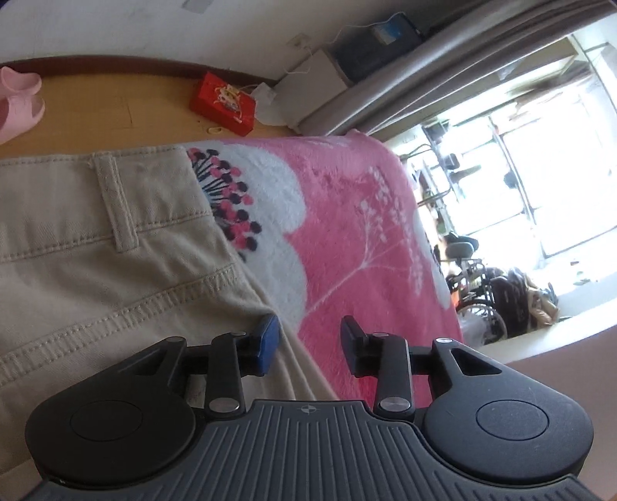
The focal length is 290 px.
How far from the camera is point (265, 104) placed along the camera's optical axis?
1.169 metres

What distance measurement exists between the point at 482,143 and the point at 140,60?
2.815 metres

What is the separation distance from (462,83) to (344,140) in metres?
1.096

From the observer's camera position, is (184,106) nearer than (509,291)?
Yes

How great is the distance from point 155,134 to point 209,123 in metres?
0.236

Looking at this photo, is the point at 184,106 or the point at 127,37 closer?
the point at 127,37

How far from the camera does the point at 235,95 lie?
3.220ft

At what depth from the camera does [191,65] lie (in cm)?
82.9

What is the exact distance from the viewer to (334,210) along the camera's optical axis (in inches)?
12.71

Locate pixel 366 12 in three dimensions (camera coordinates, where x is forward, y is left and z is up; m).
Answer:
(0.896, -0.236, 1.005)

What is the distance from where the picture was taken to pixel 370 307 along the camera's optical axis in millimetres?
310

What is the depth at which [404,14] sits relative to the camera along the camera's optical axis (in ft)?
2.846

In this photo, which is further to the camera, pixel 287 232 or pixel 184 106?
pixel 184 106

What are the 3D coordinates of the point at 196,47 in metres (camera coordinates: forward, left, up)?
(0.765, 0.404, 0.708)

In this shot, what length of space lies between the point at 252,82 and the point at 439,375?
1356 millimetres

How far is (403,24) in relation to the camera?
87.2cm

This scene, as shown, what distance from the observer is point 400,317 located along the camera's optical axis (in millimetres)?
357
